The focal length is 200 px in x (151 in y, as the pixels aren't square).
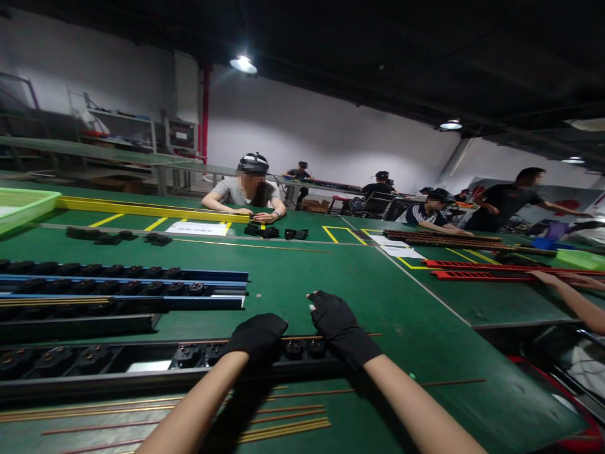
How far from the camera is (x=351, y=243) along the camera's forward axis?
1065 millimetres

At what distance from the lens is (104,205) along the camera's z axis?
86.6 centimetres

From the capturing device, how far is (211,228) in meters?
0.97

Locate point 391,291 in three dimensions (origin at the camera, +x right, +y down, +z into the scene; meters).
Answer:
(0.309, 0.293, 0.666)

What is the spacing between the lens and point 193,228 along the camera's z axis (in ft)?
3.10

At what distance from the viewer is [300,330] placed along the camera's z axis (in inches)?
18.04

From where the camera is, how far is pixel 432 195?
191.1cm

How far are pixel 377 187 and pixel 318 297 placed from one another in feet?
11.82

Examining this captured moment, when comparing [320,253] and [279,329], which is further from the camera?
[320,253]

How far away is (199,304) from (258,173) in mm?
1178

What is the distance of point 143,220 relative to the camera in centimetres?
130.1

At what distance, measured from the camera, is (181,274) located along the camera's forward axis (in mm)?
541

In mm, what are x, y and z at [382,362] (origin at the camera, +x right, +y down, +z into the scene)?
(127, 281, 302)

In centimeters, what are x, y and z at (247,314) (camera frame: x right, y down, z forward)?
(-13.2, 28.4, 49.3)

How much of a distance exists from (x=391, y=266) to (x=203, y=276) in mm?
731

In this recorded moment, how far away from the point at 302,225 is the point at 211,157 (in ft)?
21.50

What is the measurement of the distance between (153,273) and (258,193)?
43.56 inches

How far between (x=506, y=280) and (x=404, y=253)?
19.65 inches

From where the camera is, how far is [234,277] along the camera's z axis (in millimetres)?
592
